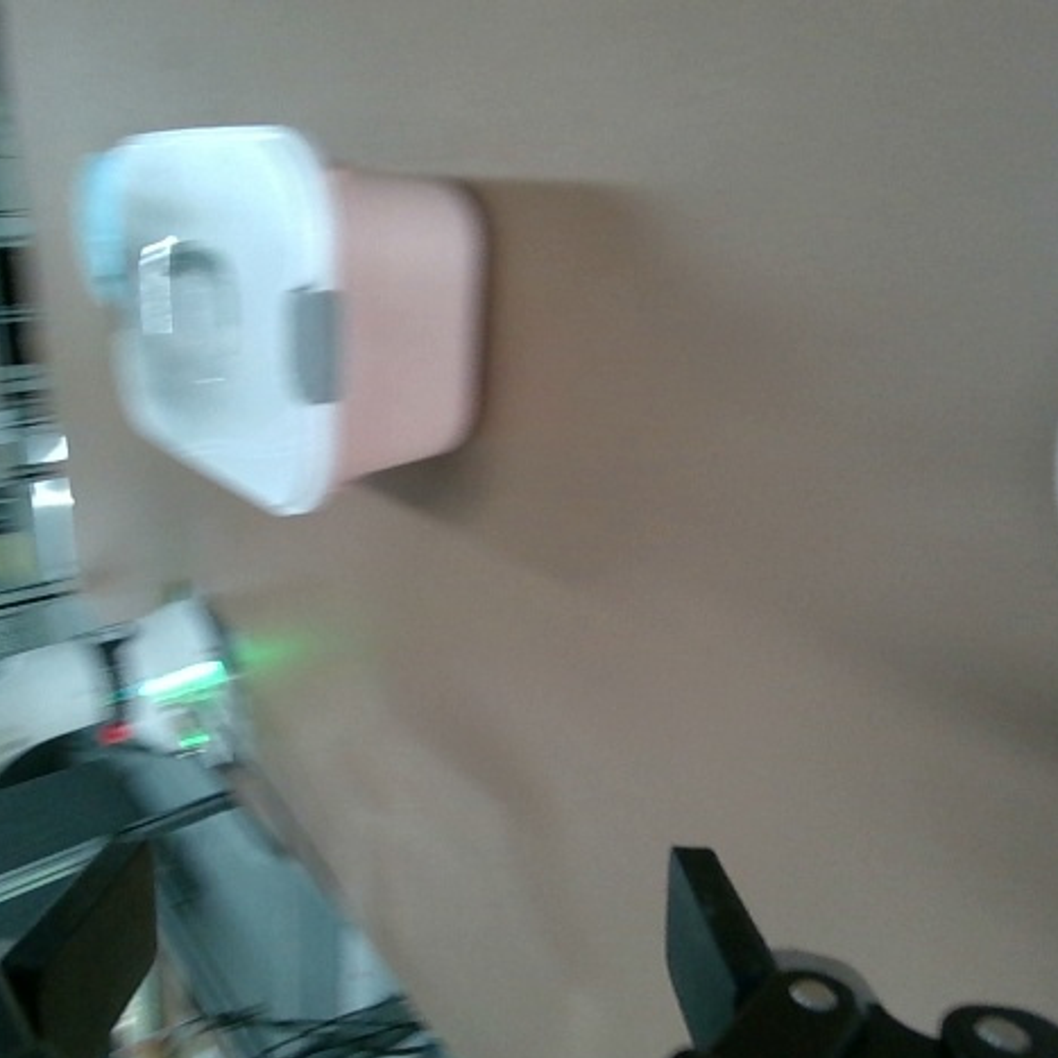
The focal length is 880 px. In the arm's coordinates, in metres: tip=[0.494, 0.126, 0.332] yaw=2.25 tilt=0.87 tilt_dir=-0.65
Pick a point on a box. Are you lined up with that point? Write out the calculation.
Box: at (268, 318)
Spot straight below the gripper: (1031, 529)
Error right in the image ≈ -0.391 m
Error up in the image ≈ 0.082 m
Image right, in the arm's axes = (cos(yaw), sin(yaw)) = (cos(2.25), sin(2.25)) = (-0.628, 0.778)
Image up, in the arm's axes = (-sin(yaw), cos(yaw)) = (-0.778, -0.628)
Move = error right × image right + error up × image up = -0.391 × (-0.628, 0.778) + 0.082 × (-0.778, -0.628) = (0.182, -0.356) m
New position = tip + move = (0.494, 0.126) + (0.182, -0.356) = (0.676, -0.230) m
Length of the move = √(0.182² + (-0.356)²) = 0.400 m
Lined up (within 0.02 m)? 0.400 ≥ 0.02, so no
